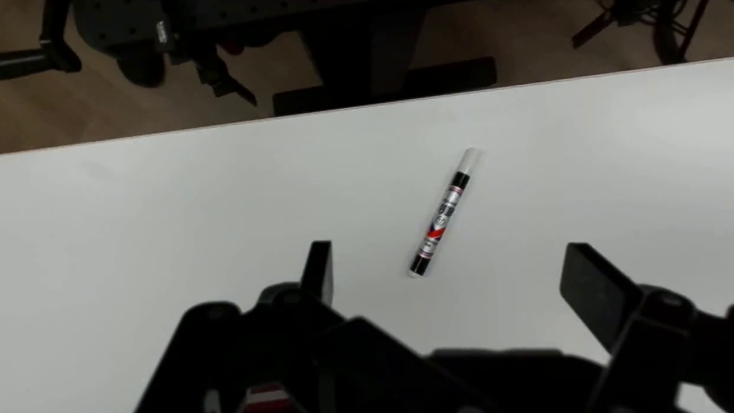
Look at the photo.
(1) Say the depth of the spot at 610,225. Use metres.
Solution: 0.46
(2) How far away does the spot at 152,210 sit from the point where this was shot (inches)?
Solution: 18
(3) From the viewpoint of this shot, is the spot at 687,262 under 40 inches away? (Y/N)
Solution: Y
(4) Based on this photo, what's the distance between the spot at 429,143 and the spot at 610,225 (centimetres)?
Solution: 21
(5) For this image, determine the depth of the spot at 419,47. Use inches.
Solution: 46
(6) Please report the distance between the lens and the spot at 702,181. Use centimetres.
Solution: 46
